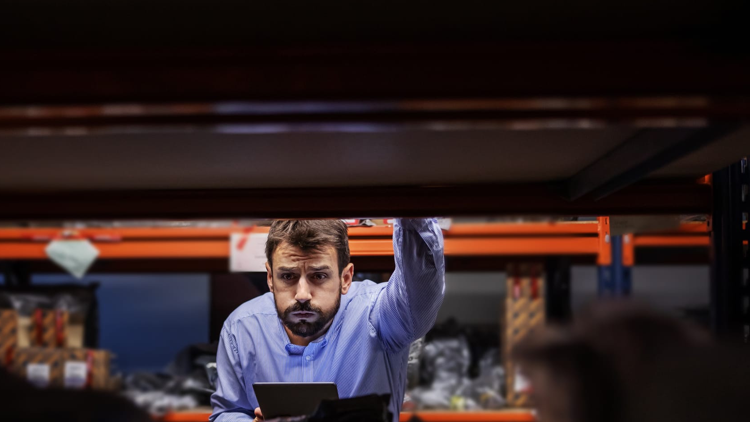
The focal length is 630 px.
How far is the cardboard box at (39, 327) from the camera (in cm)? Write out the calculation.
Opposite edges: (16, 330), (68, 330)
Real size ≈ 24.8 cm
Size in the image = 68 - 16 = 52 px
Distance = focal length · real size / size in the image = 630 · 24.8 / 52 = 300.5 cm
